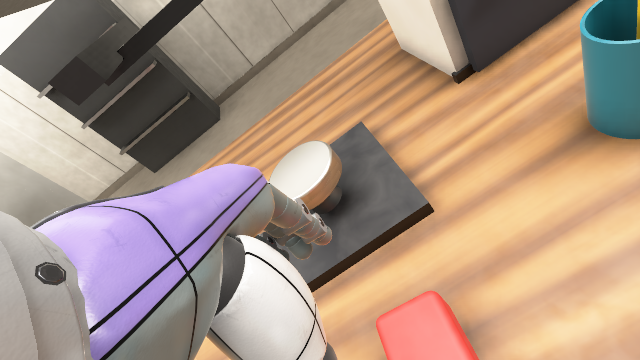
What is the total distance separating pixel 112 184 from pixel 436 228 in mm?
4666

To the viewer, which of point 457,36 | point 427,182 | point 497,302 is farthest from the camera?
point 457,36

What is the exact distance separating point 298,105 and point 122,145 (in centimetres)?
343.6

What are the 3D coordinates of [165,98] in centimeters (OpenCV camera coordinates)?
(-155.9, -82.2, 329.1)

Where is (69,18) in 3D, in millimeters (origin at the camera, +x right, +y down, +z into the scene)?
(-2100, -1354, 2735)

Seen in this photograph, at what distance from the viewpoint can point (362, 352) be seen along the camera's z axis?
30.3cm

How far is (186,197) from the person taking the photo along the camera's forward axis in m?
0.087

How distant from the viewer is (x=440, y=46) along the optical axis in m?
0.436

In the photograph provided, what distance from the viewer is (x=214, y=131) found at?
3445 millimetres

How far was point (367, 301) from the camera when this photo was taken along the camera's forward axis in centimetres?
33.1

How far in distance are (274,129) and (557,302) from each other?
0.559 meters

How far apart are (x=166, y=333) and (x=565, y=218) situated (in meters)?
0.319

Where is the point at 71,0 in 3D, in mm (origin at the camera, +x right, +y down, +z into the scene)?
(-2036, -1470, 2673)

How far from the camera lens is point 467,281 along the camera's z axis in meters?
0.289

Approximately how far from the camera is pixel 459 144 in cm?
38.6

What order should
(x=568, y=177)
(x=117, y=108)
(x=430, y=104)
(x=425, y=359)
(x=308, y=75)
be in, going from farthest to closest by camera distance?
(x=117, y=108) > (x=308, y=75) > (x=430, y=104) > (x=568, y=177) > (x=425, y=359)

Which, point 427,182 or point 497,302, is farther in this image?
point 427,182

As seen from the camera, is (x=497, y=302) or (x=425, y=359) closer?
(x=425, y=359)

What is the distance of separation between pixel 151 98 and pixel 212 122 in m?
0.620

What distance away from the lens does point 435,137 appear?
41.5 centimetres

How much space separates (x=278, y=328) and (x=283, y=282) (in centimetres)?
1.2

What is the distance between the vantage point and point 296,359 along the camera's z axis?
9.1 cm

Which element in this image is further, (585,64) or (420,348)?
(585,64)
